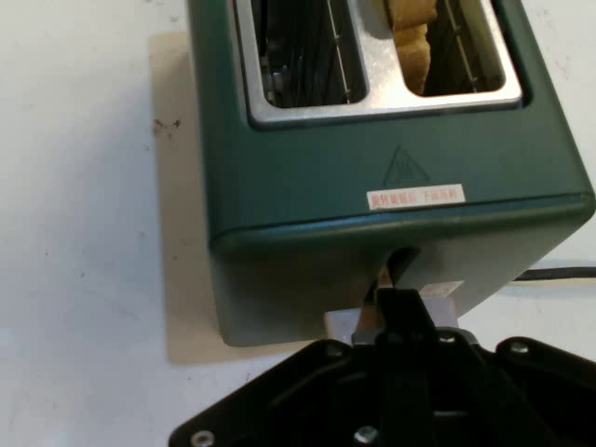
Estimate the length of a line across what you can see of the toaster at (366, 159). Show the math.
Real span ≈ 12.4 cm
Endpoints: (204, 174), (573, 141)
Span in the image = √((573 − 204)² + (174 − 141)²) = 370 px
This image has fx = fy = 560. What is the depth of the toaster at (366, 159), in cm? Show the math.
Depth = focal length × real span / span in the image = 560 × 12.4 / 370 = 18.8 cm
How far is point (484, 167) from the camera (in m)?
0.183
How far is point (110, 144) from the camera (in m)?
0.359
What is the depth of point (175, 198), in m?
0.347
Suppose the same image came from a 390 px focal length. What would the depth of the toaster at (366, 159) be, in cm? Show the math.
Depth = focal length × real span / span in the image = 390 × 12.4 / 370 = 13.1 cm
